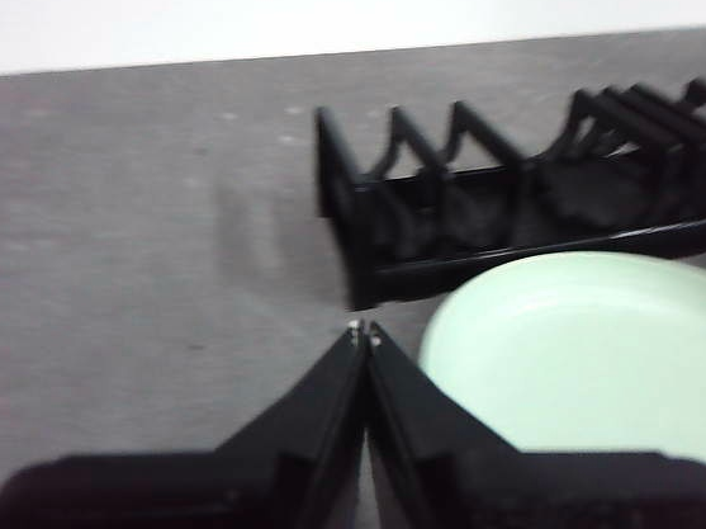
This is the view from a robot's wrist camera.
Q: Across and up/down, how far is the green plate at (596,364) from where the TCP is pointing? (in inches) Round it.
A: right by 5 in; down by 4 in
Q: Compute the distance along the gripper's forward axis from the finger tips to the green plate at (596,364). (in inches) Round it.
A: 5 in
